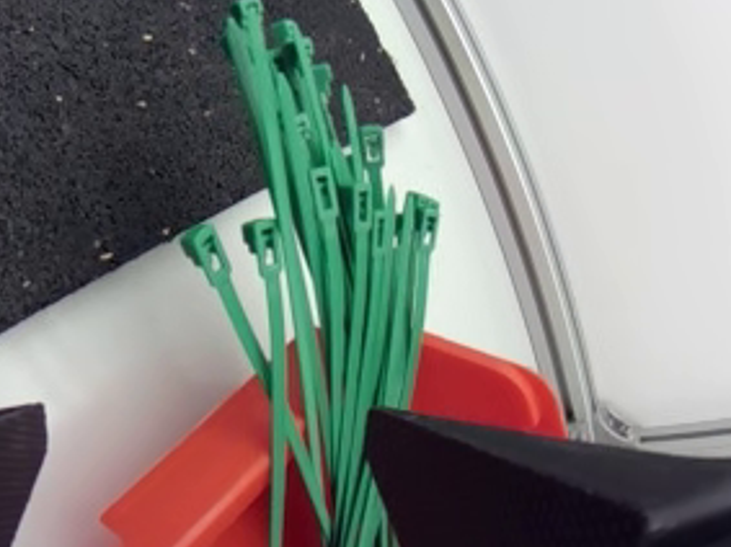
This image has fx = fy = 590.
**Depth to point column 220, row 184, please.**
The depth is 0.241m.

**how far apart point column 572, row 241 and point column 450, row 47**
About 0.196m.

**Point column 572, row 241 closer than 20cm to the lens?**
No.

